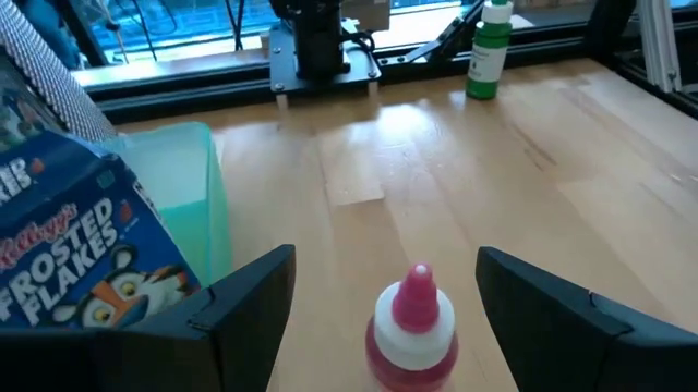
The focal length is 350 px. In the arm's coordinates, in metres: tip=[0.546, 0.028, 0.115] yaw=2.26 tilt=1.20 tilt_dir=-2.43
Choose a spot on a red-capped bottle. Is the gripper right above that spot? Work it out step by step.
Red-capped bottle: at (410, 331)
Spot straight below the gripper: (385, 295)
Offset right in the image ~ 0.007 m
Offset up in the image ~ -0.014 m
Image right, in the arm's axes = (cos(yaw), sin(yaw)) = (cos(2.26), sin(2.26)) = (-0.636, 0.772)
Image up, in the arm's axes = (-sin(yaw), cos(yaw)) = (-0.772, -0.636)
Move = offset right * image right + offset up * image up = 0.007 * (-0.636, 0.772) + (-0.014) * (-0.772, -0.636) = (0.006, 0.014) m
New position = tip + move = (0.546, 0.028) + (0.006, 0.014) = (0.552, 0.042) m
Distance to move = sqrt(0.006**2 + 0.014**2) = 0.015 m
Lined up (within 0.02 m)? 0.015 < 0.02, so yes
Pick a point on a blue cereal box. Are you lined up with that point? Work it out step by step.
Blue cereal box: at (95, 271)
Spot straight below the gripper: (385, 295)
Offset right in the image ~ -0.126 m
Offset up in the image ~ 0.025 m
Image right, in the arm's axes = (cos(yaw), sin(yaw)) = (cos(2.26), sin(2.26)) = (-0.636, 0.772)
Image up, in the arm's axes = (-sin(yaw), cos(yaw)) = (-0.772, -0.636)
Move = offset right * image right + offset up * image up = -0.126 * (-0.636, 0.772) + 0.025 * (-0.772, -0.636) = (0.061, -0.113) m
New position = tip + move = (0.546, 0.028) + (0.061, -0.113) = (0.607, -0.085) m
Distance to move = sqrt(0.061**2 + (-0.113)**2) = 0.128 m
Lined up (within 0.02 m)? 0.128 >= 0.02, so no
